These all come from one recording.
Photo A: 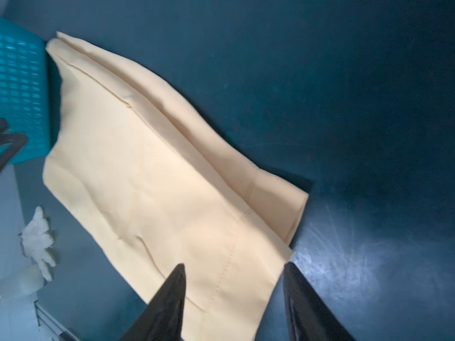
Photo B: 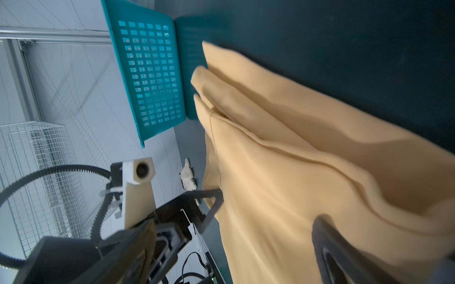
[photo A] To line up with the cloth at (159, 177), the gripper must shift left.
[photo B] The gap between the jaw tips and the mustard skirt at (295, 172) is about 5 cm.
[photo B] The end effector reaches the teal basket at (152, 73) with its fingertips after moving 14 cm left, 5 cm up and 25 cm forward.
